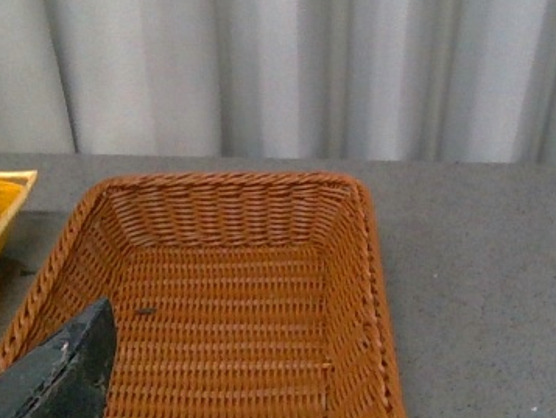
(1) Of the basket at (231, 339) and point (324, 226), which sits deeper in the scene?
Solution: point (324, 226)
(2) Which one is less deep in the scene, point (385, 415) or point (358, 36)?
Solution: point (385, 415)
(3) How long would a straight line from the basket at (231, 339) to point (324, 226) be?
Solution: 142mm
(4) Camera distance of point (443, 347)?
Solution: 476mm
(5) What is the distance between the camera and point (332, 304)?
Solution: 490mm
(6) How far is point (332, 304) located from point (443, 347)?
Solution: 90mm
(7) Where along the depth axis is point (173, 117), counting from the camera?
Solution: 713mm
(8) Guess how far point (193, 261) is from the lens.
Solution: 552mm
